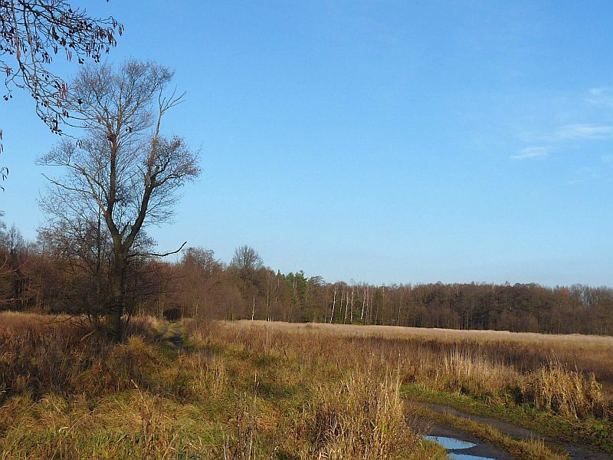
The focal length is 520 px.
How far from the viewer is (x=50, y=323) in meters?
16.2

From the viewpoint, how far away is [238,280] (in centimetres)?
7475

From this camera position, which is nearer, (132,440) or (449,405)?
(132,440)

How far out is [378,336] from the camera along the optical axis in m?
36.0

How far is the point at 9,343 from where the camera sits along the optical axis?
12719mm

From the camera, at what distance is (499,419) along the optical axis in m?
12.2

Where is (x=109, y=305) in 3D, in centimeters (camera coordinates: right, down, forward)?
(-585, 225, 1561)

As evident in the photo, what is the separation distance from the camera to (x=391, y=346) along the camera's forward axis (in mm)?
23734

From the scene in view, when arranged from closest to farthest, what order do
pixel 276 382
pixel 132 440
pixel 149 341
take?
pixel 132 440 → pixel 276 382 → pixel 149 341

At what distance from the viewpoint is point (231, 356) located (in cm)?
1819

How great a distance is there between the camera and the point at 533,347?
30609 mm

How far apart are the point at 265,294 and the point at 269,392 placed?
68.5 m

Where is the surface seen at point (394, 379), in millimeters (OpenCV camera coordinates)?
(1686, 2878, 10078)

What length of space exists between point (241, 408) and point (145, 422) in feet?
4.03

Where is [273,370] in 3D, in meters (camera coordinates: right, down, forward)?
(-0.90, 3.78, 14.09)

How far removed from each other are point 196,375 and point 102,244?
777 centimetres

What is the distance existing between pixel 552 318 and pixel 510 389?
7063 cm

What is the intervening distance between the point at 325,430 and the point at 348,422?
1.84 ft

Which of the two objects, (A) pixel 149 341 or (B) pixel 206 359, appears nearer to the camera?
(B) pixel 206 359

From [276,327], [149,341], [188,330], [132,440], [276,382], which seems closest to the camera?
[132,440]

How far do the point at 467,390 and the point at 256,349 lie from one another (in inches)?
317

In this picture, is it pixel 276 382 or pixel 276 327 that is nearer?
pixel 276 382

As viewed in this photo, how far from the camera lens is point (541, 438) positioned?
10320 millimetres
